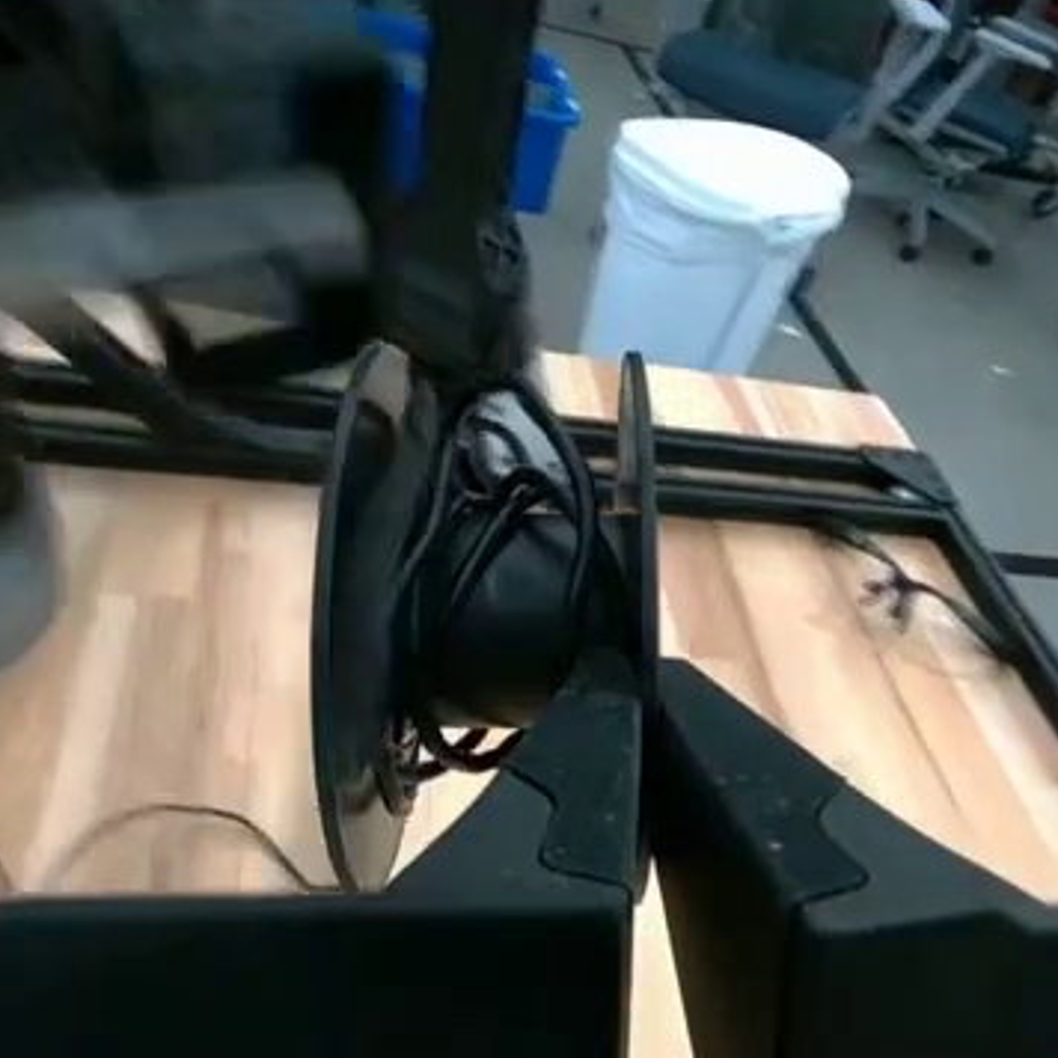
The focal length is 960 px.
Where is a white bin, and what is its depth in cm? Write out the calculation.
Pixel: (729, 194)
Endpoints: (608, 229), (801, 263)
Span in pixels = √((801 - 608)² + (263 - 229)²) = 196 px
Actual span ≈ 36.2 cm
Depth = focal length · actual span / span in pixels = 960 · 36.2 / 196 = 177.3 cm
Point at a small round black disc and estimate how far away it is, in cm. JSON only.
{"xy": [372, 482], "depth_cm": 11.8}
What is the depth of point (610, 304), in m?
1.83
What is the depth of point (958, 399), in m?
2.65
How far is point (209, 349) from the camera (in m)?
0.15
